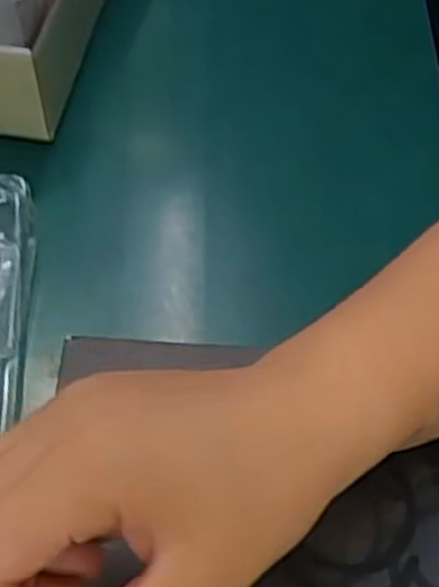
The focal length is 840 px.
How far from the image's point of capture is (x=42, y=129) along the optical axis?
1.391 feet

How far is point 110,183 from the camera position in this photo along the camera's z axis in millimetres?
416

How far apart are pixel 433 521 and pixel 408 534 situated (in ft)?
0.040

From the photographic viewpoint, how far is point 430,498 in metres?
0.324

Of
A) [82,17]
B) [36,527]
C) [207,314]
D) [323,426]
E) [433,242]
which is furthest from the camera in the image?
[82,17]

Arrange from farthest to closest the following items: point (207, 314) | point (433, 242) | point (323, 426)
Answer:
point (207, 314)
point (433, 242)
point (323, 426)

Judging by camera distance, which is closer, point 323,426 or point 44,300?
point 323,426

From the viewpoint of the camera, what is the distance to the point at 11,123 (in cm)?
42.0

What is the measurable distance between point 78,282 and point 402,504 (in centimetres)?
17.1

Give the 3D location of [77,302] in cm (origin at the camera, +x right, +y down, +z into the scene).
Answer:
(-6.3, 0.4, 37.1)

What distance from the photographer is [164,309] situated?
14.86 inches

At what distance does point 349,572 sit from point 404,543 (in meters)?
0.025

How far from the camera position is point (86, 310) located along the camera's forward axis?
14.60 inches

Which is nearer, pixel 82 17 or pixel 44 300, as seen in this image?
pixel 44 300

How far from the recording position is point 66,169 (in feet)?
1.369

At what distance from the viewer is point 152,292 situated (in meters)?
0.384

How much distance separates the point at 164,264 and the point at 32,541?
8.34 inches

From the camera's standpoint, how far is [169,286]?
1.262 ft

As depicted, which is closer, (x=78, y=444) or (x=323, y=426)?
(x=78, y=444)

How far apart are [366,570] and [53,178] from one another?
0.765ft

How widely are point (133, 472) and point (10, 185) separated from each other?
0.758 ft

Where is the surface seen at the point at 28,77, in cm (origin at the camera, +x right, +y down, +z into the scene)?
(-8.8, -9.8, 39.3)

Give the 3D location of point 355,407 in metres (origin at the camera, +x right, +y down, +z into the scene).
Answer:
(0.040, 0.034, 0.245)
